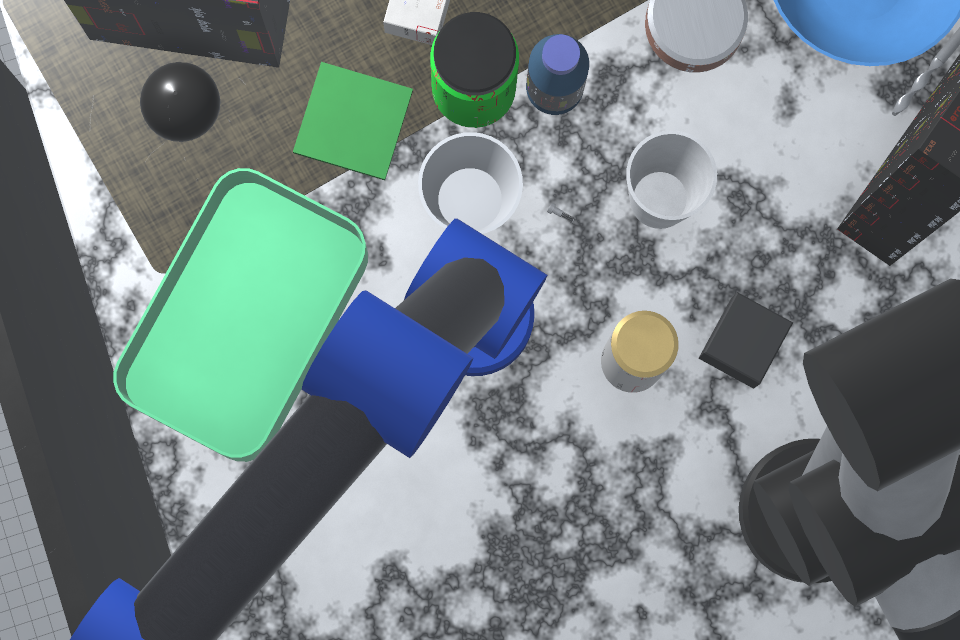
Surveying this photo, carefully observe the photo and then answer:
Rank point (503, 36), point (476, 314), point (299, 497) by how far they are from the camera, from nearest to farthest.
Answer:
point (299, 497), point (476, 314), point (503, 36)

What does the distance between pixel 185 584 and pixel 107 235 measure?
20.90 inches

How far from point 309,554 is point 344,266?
0.243 metres

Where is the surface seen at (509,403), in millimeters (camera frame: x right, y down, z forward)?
(25, 70, 1868)

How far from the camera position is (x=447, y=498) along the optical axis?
6.096 ft

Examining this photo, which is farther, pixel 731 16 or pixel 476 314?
pixel 731 16

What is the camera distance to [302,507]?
141.8 cm

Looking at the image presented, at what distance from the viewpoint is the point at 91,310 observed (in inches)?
89.28

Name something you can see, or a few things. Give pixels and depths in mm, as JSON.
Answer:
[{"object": "can", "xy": [639, 351], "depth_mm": 1740}]

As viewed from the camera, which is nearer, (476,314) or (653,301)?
(476,314)

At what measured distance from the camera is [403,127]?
1.895 meters

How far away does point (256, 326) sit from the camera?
1.869 m

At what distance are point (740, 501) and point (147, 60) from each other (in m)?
0.626

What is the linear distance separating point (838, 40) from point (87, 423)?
736mm

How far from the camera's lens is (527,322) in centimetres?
184.2

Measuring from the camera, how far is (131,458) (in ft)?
7.220

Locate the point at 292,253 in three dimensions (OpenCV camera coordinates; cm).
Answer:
(-15.8, -5.6, 187.7)

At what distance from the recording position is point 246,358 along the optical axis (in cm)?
186.5
